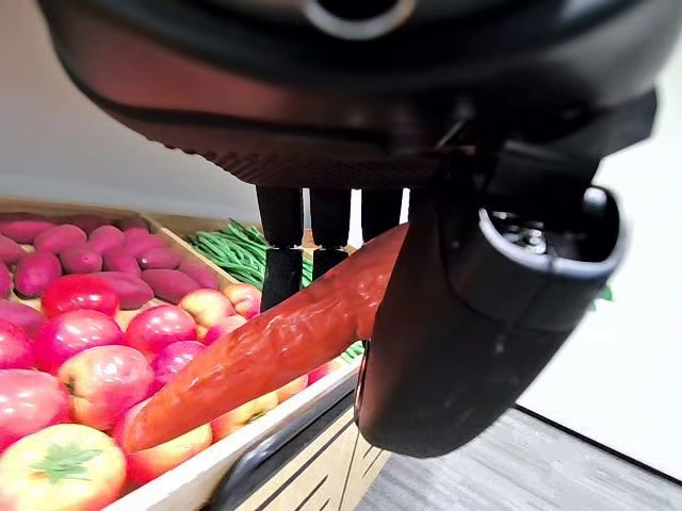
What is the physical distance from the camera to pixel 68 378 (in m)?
0.271

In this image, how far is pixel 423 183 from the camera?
0.073m

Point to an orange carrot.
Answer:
(268, 352)

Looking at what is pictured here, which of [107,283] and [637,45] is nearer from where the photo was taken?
[637,45]

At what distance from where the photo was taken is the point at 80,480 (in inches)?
8.03

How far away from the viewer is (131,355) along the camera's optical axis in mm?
305

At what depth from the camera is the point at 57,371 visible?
0.949 feet

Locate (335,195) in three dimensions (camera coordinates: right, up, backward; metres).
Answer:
(-0.008, 0.027, -0.122)

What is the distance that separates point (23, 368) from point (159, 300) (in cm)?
22.1

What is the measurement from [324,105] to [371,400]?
0.058 meters

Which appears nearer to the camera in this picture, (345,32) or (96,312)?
(345,32)

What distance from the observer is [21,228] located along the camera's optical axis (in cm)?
47.1

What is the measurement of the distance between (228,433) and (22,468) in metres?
0.137

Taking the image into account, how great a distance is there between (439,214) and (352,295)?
5.1 cm

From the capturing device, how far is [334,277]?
10.3 cm

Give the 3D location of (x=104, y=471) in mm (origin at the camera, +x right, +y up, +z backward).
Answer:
(-171, -138, -217)

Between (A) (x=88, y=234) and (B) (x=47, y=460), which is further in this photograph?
(A) (x=88, y=234)

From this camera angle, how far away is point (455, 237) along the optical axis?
1.90 inches
